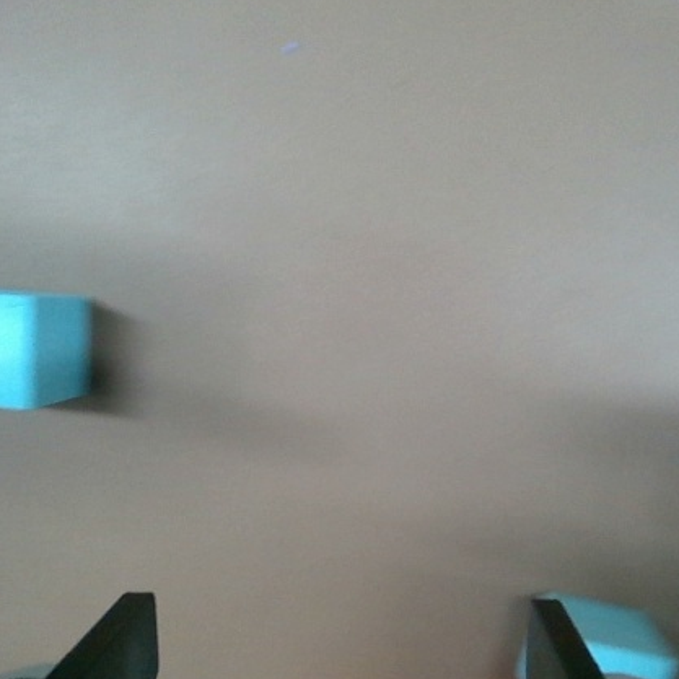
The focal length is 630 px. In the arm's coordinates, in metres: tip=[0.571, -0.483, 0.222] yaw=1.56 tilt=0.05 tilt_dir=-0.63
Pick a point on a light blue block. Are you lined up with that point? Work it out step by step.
Light blue block: at (622, 637)
Going straight down, the gripper lands at: (377, 445)
Gap right in the image ≈ 0.140 m
Gap up in the image ≈ -0.106 m
Image right, in the arm's axes = (cos(yaw), sin(yaw)) = (cos(1.56), sin(1.56)) = (0.011, 1.000)
Image up, in the arm's axes = (-sin(yaw), cos(yaw)) = (-1.000, 0.011)
Move = gap right · image right + gap up · image up = 0.140 · (0.011, 1.000) + (-0.106) · (-1.000, 0.011) = (0.108, 0.139) m
Goal = tip + move = (0.571, -0.483) + (0.108, 0.139) = (0.679, -0.344) m
Distance to move = √(0.108² + 0.139²) = 0.176 m
Lined up (within 0.02 m)? 0.176 ≥ 0.02, so no
